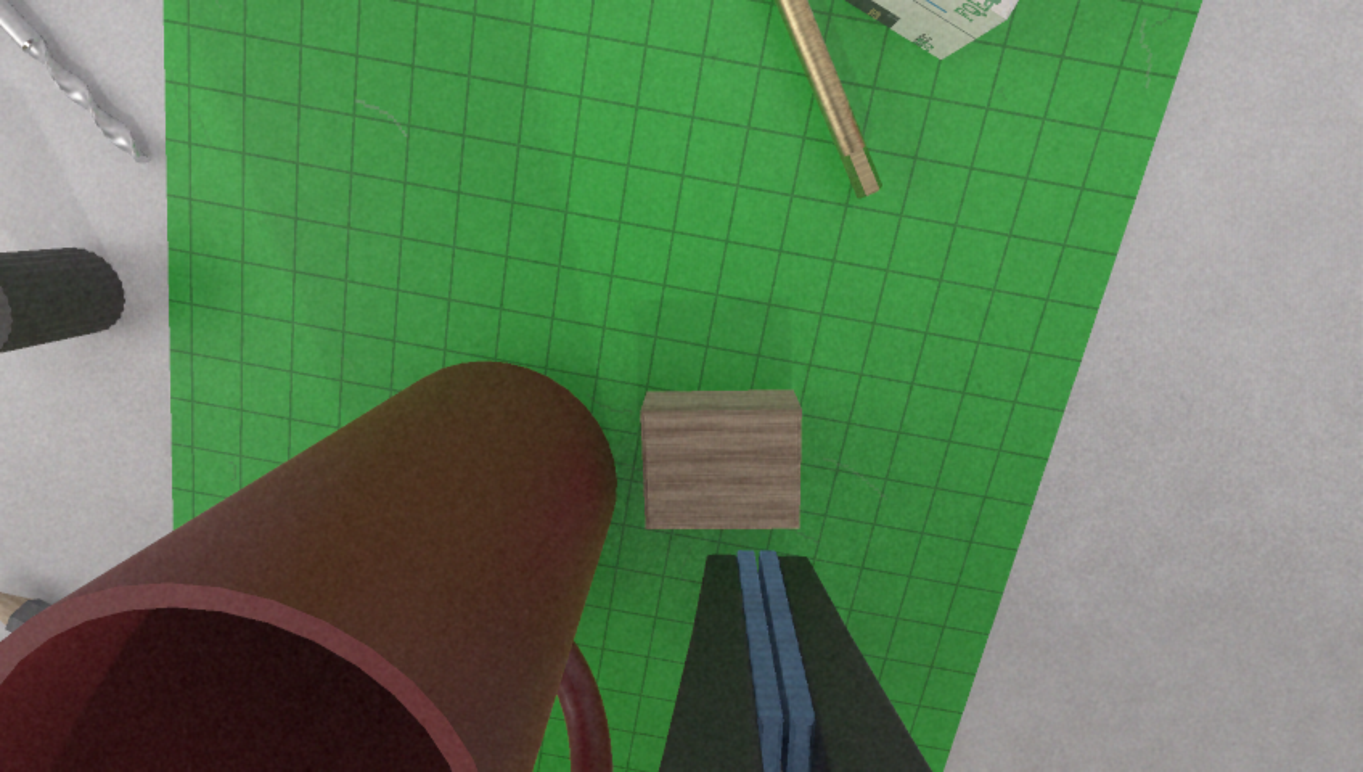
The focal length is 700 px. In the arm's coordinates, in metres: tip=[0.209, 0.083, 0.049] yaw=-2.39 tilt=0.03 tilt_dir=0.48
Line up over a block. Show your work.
Block: pixel (722, 459)
Going straight down, the gripper lands at: (737, 429)
Offset right in the picture ≈ -0.003 m
Offset up in the picture ≈ -0.008 m
Picture right, in the arm's axes = (cos(yaw), sin(yaw)) = (cos(-2.39), sin(-2.39)) = (-0.731, -0.683)
Picture up, in the arm's axes = (-sin(yaw), cos(yaw)) = (0.683, -0.731)
Move = offset right × picture right + offset up × picture up = -0.003 × (-0.731, -0.683) + (-0.008) × (0.683, -0.731) = (-0.003, 0.008) m
New position = tip + move = (0.209, 0.083) + (-0.003, 0.008) = (0.206, 0.091) m
Length of the move = √((-0.003)² + 0.008²) = 0.009 m
Lined up before moving (within 0.02 m)? 0.009 < 0.02, so yes
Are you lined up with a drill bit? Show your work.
Drill bit: pixel (66, 79)
Going straight down, the gripper lands at: (737, 429)
Offset right in the picture ≈ -0.162 m
Offset up in the picture ≈ 0.077 m
Picture right, in the arm's axes = (cos(yaw), sin(yaw)) = (cos(-2.39), sin(-2.39)) = (-0.731, -0.683)
Picture up, in the arm's axes = (-sin(yaw), cos(yaw)) = (0.683, -0.731)
Move = offset right × picture right + offset up × picture up = -0.162 × (-0.731, -0.683) + 0.077 × (0.683, -0.731) = (0.171, 0.054) m
New position = tip + move = (0.209, 0.083) + (0.171, 0.054) = (0.380, 0.137) m
Length of the move = √(0.171² + 0.054²) = 0.179 m
Lined up (within 0.02 m)? 0.179 ≥ 0.02, so no
